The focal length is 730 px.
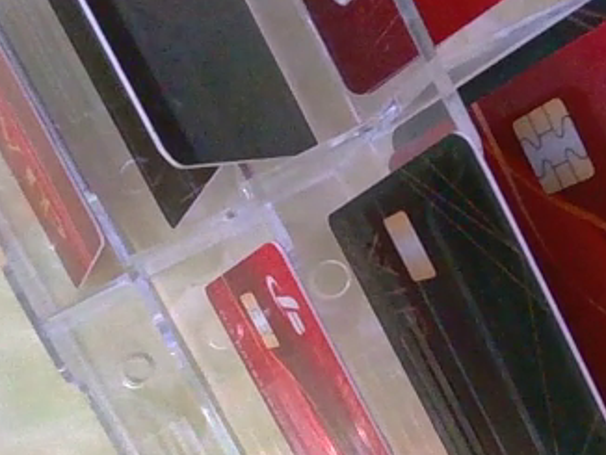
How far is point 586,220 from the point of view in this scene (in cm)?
9.1

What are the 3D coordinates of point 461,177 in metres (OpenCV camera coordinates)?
(0.020, -0.006, 0.089)

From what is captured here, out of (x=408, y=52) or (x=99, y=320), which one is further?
(x=99, y=320)

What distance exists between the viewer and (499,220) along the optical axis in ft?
0.280

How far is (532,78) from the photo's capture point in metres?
0.090

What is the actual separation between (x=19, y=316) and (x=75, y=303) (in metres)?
0.013

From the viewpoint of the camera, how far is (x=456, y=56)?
0.100 m

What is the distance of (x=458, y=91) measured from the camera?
99 mm

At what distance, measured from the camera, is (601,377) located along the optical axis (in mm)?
97

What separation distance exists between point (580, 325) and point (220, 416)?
0.106 meters

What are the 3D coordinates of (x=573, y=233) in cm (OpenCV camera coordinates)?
(3.6, 0.1, 9.3)

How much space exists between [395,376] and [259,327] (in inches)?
2.17

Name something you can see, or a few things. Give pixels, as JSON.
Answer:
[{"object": "clear acrylic tiered rack", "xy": [118, 361]}]

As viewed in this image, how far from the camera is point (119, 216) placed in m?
0.177

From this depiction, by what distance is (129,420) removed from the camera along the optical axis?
0.178 metres

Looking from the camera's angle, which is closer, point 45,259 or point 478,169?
point 478,169

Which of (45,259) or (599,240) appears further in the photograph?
(45,259)

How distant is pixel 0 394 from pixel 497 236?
0.448 ft
